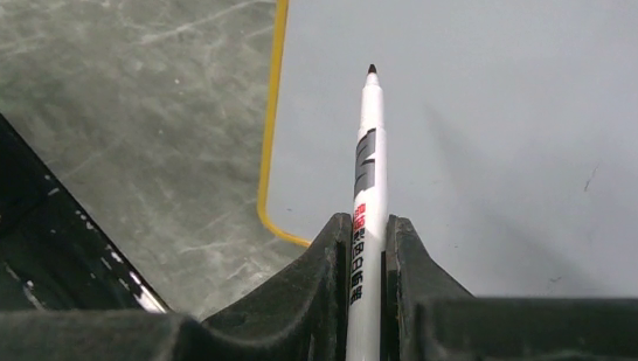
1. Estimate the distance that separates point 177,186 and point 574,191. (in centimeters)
29.6 cm
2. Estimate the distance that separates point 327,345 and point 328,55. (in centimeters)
21.8 cm
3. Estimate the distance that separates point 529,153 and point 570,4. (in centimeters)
8.9 cm
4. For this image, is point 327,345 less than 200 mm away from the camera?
Yep
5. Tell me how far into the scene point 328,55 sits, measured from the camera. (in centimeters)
28.5 cm
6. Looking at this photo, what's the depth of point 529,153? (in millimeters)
281 mm
